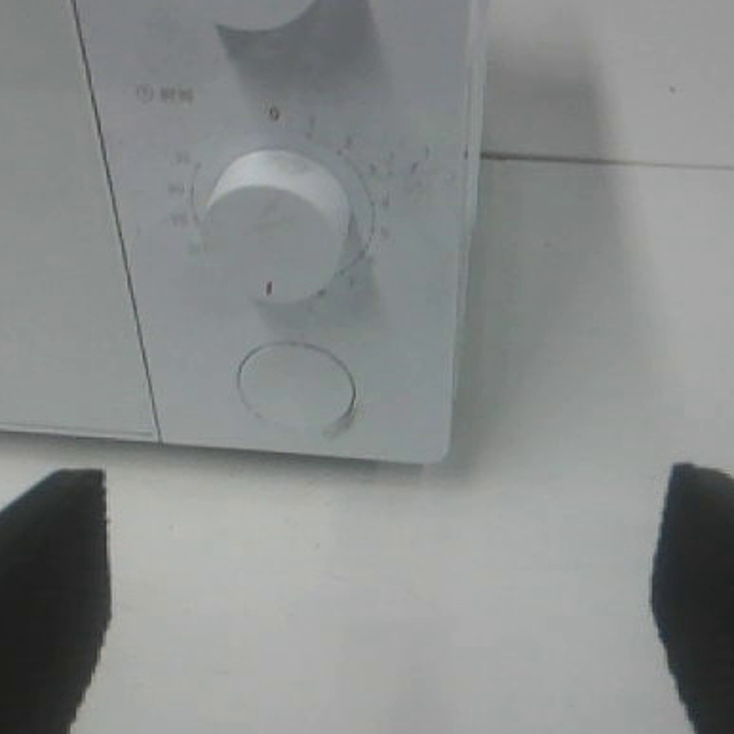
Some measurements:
Prompt: From the tips of the fingers, how far is it to the round door button? Round it.
Response: 17 cm

